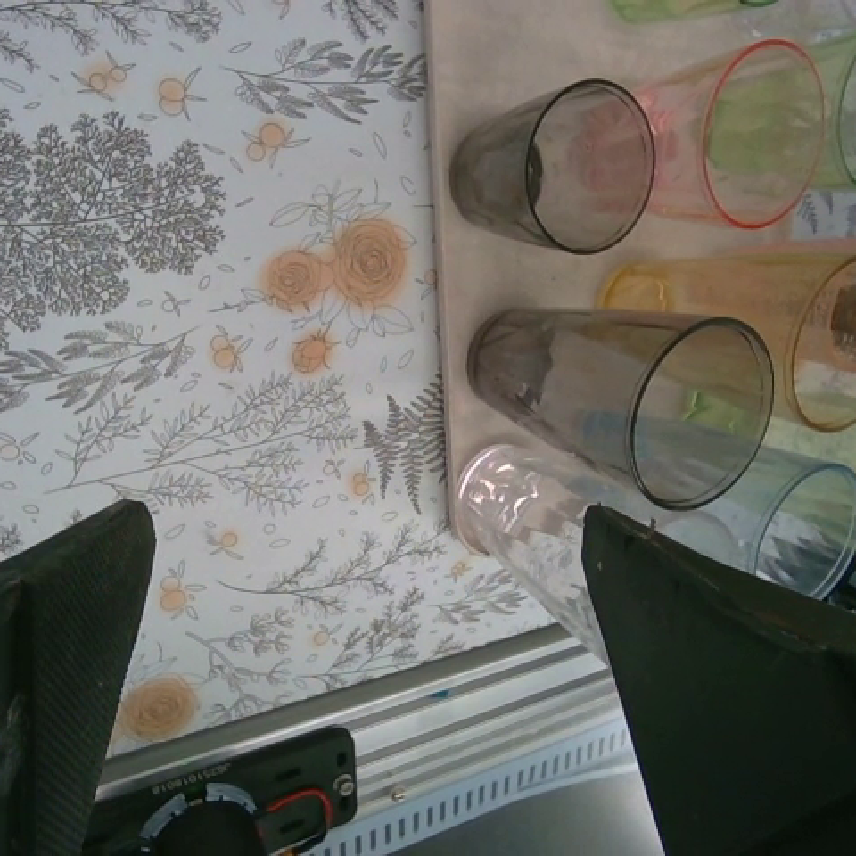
Should you shift left or right to be lined up with the tray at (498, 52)?
Right.
If the end effector travels 49 cm straight along where it's pointed, does it stop short of the tray?
No
